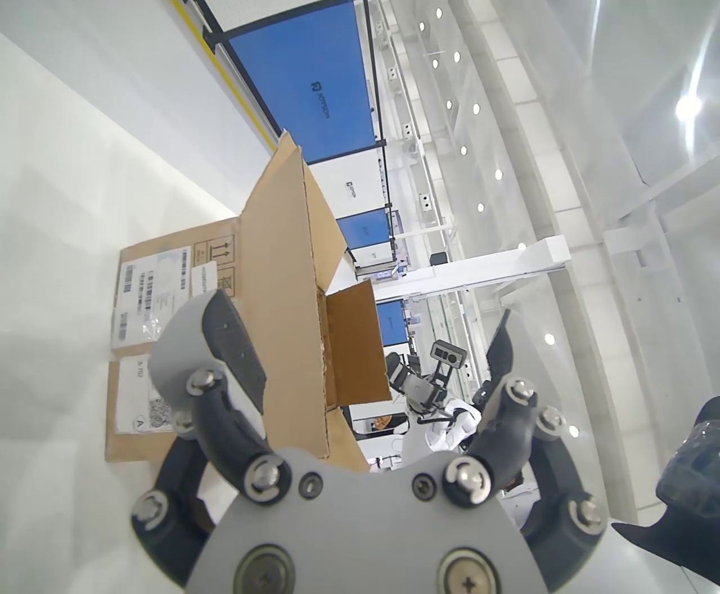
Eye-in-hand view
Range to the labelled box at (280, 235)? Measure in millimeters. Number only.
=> 227
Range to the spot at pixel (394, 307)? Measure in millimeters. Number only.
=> 6905
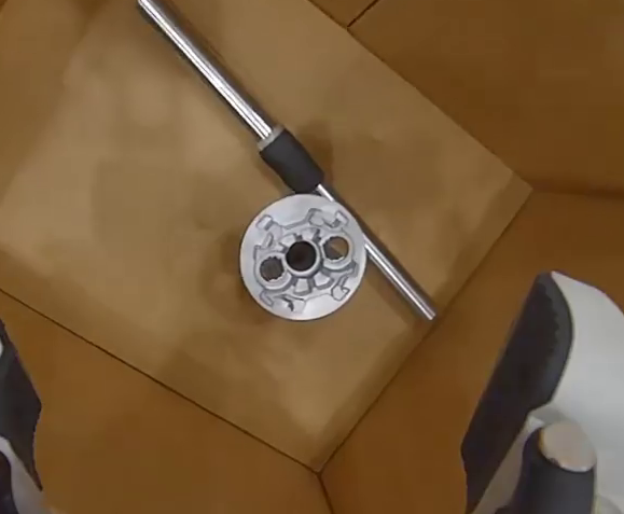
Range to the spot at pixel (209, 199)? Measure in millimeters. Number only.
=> 285
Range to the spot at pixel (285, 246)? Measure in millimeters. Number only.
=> 238
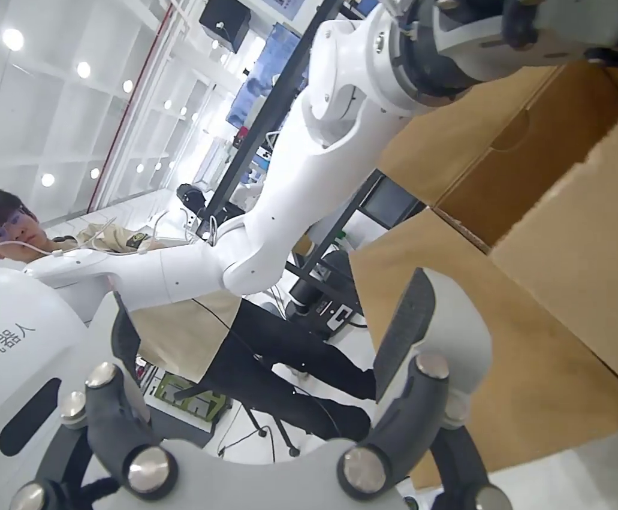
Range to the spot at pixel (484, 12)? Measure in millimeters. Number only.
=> 130
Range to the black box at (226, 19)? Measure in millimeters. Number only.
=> 2708
